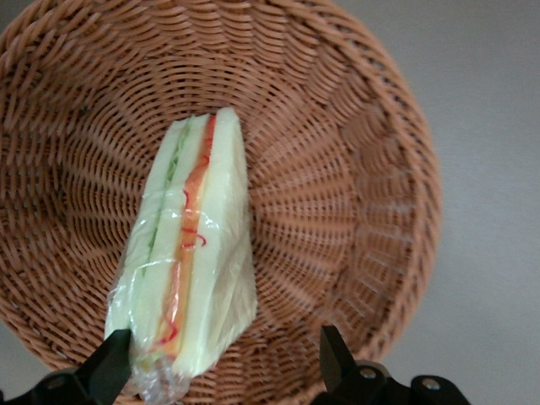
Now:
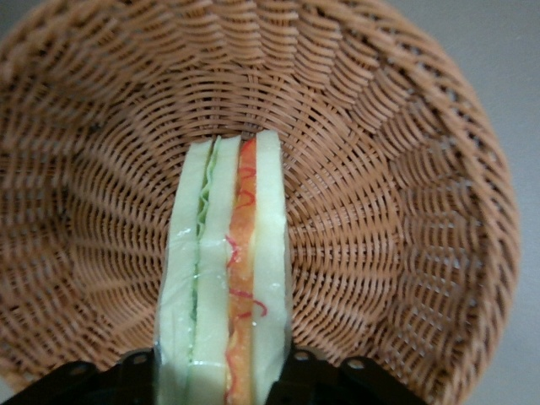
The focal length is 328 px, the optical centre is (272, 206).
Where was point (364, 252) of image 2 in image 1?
[323, 207]
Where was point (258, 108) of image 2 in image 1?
[225, 86]
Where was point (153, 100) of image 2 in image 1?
[134, 84]
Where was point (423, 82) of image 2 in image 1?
[352, 54]
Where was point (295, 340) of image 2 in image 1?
[270, 289]
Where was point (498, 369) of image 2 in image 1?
[445, 306]
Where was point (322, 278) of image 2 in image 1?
[288, 232]
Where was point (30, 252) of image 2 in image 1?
[32, 224]
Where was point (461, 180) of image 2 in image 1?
[391, 135]
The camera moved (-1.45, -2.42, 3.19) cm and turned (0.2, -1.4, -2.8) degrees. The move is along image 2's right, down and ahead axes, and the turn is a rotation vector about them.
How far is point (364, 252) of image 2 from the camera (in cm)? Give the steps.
In image 1: (323, 207)
Lens distortion: small
Corrected for the turn = (323, 207) rotated by (-0.2, 1.4, 2.8) degrees = (331, 211)
Disparity in y = 211 - 252 = -41 px
Pixels from centre = 211 - 206 = 5 px
Depth = (focal length × move down - pixels from centre × move ahead) / disparity = (328 × (-2.42) - 5 × 3.19) / (-41) = (-793.76 - 15.95) / (-41) = -809.71 / (-41) = 19.7 cm
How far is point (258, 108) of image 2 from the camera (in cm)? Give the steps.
In image 1: (225, 86)
Lens distortion: small
Corrected for the turn = (225, 86) rotated by (-0.2, 1.4, 2.8) degrees = (239, 86)
Disparity in y = 86 - 108 = -22 px
Pixels from centre = 86 - 206 = -120 px
Depth = (focal length × move down - pixels from centre × move ahead) / disparity = (328 × (-2.42) - (-120) × 3.19) / (-22) = (-793.76 - (-382.8)) / (-22) = -410.96 / (-22) = 18.7 cm
